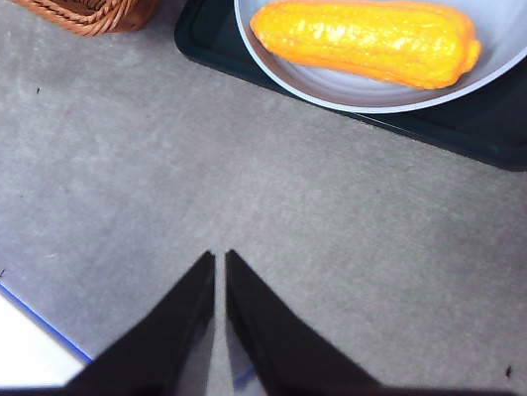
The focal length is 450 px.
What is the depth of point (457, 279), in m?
0.246
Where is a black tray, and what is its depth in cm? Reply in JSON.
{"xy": [481, 125], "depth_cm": 25.8}
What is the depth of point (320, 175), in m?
0.289
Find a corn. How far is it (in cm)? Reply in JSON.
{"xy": [415, 44], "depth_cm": 24.0}
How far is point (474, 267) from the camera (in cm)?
24.4
